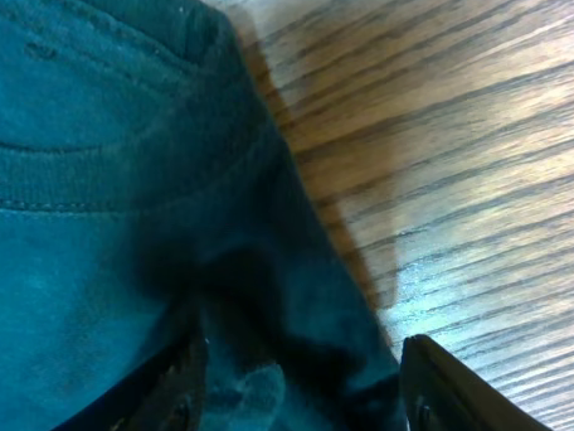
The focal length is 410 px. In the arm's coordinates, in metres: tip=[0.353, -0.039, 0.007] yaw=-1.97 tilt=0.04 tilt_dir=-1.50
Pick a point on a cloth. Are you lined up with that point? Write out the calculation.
Cloth: pixel (108, 216)
Going straight down, the gripper lands at: (300, 332)
Gap right in the image ≈ -0.043 m
Gap up in the image ≈ 0.032 m
Image right, in the arm's axes = (cos(yaw), sin(yaw)) = (cos(-1.97), sin(-1.97)) = (-0.389, -0.921)
Image up, in the arm's axes = (-sin(yaw), cos(yaw)) = (0.921, -0.389)
Move = gap right × image right + gap up × image up = -0.043 × (-0.389, -0.921) + 0.032 × (0.921, -0.389) = (0.046, 0.027) m
New position = tip + move = (0.353, -0.039) + (0.046, 0.027) = (0.399, -0.012) m
Distance to move = √(0.046² + 0.027²) = 0.053 m
Lined up (within 0.02 m)? 0.053 ≥ 0.02, so no
